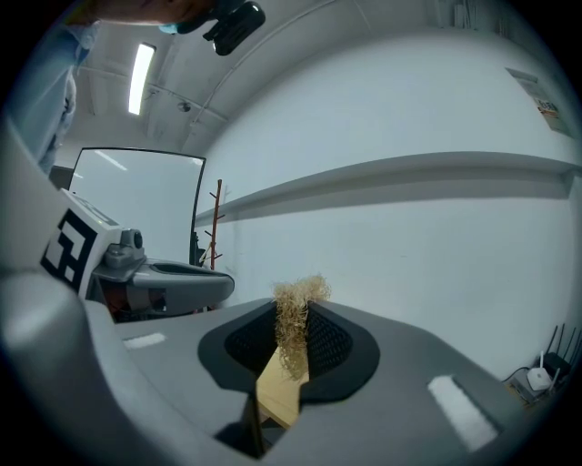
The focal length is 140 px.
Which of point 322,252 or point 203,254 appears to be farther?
point 203,254

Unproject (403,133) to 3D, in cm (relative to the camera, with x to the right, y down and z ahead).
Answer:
(45.9, -40.8, 40.5)

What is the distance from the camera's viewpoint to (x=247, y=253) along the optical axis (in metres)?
1.158

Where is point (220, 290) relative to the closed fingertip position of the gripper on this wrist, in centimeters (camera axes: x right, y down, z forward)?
(-6.5, 0.6, 1.5)

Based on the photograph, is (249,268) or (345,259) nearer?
(345,259)

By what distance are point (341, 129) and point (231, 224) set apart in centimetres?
128.6

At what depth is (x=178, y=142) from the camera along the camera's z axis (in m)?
2.199

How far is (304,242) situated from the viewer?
821 millimetres

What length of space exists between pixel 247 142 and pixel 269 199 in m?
0.656

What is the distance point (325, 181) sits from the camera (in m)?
0.724

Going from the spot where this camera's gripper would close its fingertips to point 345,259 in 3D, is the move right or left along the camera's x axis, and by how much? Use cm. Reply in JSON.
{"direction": "right", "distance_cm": 27.1}

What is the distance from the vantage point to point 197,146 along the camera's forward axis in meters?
2.343

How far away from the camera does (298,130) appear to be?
759mm

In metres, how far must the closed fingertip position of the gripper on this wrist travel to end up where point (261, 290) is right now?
1.019

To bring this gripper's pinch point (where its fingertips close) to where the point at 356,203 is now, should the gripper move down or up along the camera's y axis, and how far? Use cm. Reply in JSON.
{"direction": "up", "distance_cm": 19.5}

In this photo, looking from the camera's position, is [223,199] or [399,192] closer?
[399,192]

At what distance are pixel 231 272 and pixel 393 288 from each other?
53.24 inches

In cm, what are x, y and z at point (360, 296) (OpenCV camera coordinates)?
(32.7, 31.5, 58.9)

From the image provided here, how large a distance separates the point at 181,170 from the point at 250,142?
2.148 ft

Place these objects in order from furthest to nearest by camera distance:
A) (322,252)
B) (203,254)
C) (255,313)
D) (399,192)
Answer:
(203,254), (322,252), (399,192), (255,313)

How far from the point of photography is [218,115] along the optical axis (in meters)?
1.624

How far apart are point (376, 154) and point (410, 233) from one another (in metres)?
0.369

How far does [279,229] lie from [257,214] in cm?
29.2

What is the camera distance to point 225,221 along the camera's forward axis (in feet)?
4.846

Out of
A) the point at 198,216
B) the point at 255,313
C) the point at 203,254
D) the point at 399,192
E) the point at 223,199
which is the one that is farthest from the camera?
the point at 198,216

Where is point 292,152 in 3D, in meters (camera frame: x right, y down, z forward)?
(-0.004, -0.481, 0.771)

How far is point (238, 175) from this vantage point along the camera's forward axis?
1142 millimetres
